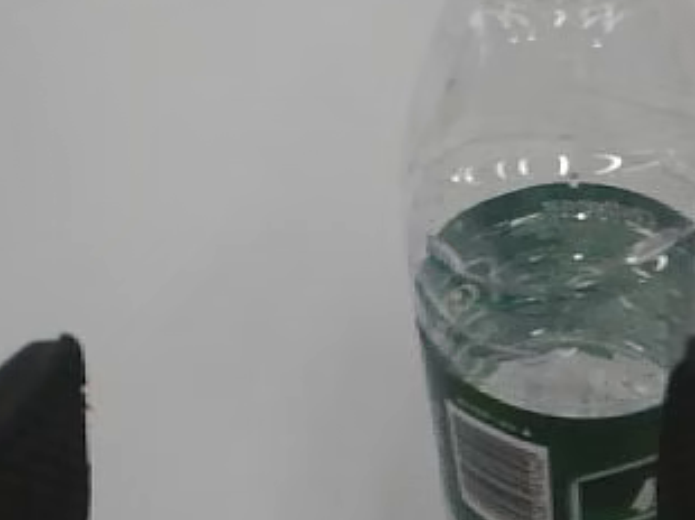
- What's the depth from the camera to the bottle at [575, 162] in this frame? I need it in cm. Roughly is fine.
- 17 cm
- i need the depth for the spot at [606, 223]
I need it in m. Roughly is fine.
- 0.18 m
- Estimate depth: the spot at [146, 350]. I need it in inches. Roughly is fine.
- 12 in
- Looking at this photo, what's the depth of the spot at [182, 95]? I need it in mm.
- 413 mm
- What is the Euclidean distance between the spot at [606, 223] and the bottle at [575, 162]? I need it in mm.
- 11 mm
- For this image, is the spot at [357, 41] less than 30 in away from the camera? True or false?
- true
